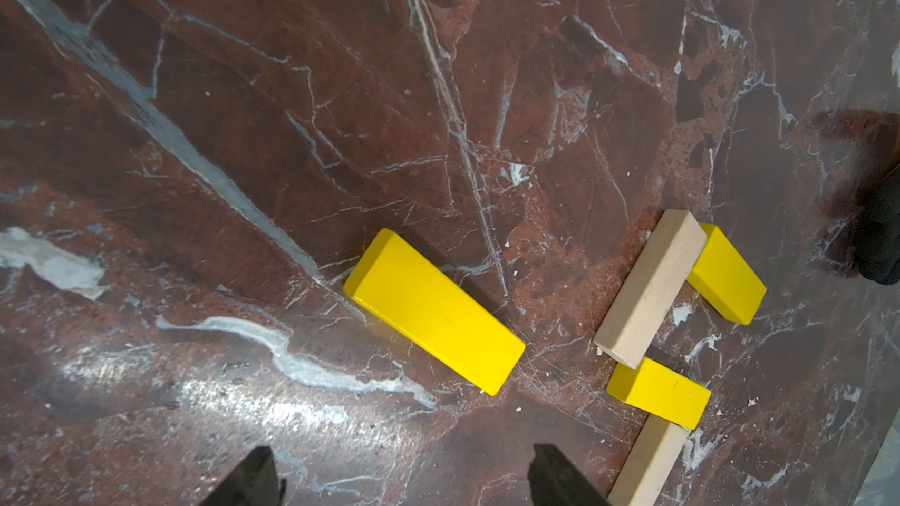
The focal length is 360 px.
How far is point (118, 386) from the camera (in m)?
0.13
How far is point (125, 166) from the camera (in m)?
0.12
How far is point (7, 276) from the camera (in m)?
0.11
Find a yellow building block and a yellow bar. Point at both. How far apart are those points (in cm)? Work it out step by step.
Yellow building block: at (397, 285), depth ≈ 14.3 cm
Yellow bar: at (654, 389), depth ≈ 22.7 cm
Offset in the image plane ≈ 17.6 cm
Depth offset = 22.7 - 14.3 = 8.4 cm
Straight-line distance = √(offset in the image plane² + depth offset²) = √(17.6² + 8.4²) = 19.5 cm
